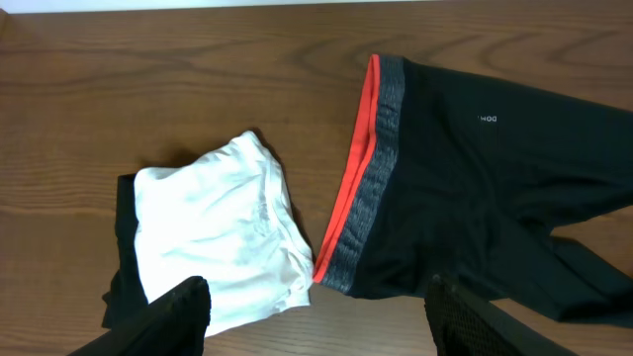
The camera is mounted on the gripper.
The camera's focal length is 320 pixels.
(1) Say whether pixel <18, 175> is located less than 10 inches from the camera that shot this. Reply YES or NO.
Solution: NO
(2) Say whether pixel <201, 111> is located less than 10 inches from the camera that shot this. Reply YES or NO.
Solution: NO
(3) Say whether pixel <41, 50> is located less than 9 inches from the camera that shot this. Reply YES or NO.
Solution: NO
